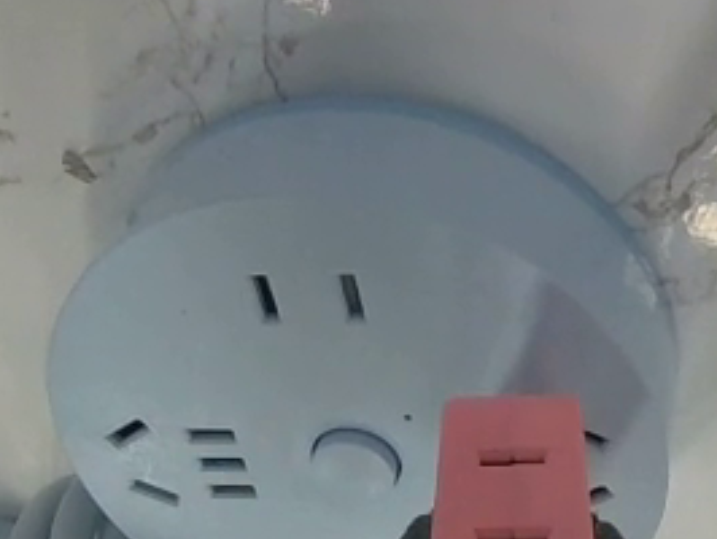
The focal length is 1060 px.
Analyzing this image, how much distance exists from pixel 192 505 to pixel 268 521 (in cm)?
1.3

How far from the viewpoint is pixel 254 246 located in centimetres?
14.9

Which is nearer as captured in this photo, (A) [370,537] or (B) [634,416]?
(B) [634,416]

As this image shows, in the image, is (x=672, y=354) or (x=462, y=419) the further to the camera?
(x=672, y=354)

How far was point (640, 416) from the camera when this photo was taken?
0.150 meters

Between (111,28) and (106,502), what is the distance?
7.9 centimetres

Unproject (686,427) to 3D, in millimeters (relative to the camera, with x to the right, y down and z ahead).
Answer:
(60, 29, 186)

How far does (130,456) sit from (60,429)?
1.2cm

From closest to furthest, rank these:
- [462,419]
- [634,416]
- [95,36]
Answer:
[462,419] → [634,416] → [95,36]

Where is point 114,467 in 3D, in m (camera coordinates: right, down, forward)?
(-0.041, 0.034, 0.184)

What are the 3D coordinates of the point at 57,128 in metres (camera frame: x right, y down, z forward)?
(-0.048, -0.022, 0.186)

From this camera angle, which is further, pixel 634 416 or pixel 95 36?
pixel 95 36

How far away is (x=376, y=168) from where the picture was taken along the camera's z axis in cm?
14.6

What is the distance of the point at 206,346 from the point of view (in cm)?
16.2

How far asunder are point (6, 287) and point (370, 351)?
90mm

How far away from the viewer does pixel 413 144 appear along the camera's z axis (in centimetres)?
15.3

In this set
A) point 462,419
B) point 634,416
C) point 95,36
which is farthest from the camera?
point 95,36

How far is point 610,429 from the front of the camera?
0.152 metres

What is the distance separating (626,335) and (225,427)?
65mm

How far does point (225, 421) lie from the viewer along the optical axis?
17.0 cm

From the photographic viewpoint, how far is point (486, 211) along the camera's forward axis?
0.475ft

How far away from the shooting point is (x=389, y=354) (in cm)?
15.4

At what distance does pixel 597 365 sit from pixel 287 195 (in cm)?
4.8
